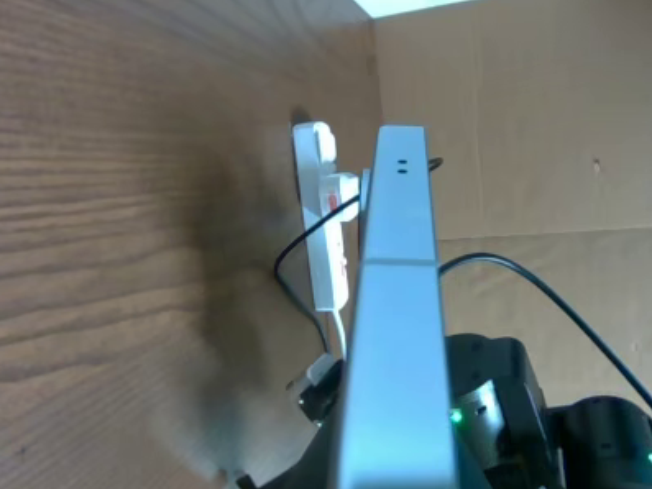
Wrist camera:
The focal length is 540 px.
<question>For my depth test, please say which of the spot at pixel (174, 266) and the spot at pixel (534, 53) is the farther object.</question>
<answer>Farther: the spot at pixel (534, 53)</answer>
<question>For my depth test, please say which of the spot at pixel (524, 322) and the spot at pixel (148, 430) is the farther object.</question>
<answer>Farther: the spot at pixel (524, 322)</answer>
<question>For my depth test, please say which of the spot at pixel (281, 401) and the spot at pixel (321, 393) is the farther object.</question>
<answer>Farther: the spot at pixel (281, 401)</answer>
<question>In three-dimensional space, how far apart are the spot at pixel (148, 430) and the spot at pixel (153, 207)?</question>
<answer>About 0.137m apart.</answer>
<question>Estimate the camera's range to the spot at pixel (153, 207).</question>
<answer>About 0.353m from the camera.</answer>
<question>Please compute the straight-line distance between the spot at pixel (321, 393) and the spot at pixel (524, 322).</question>
<answer>That's roughly 0.704m.</answer>
<question>How much is the distance from the spot at pixel (534, 53) to the spot at pixel (281, 401)?</question>
<answer>Best guess: 0.709m.</answer>
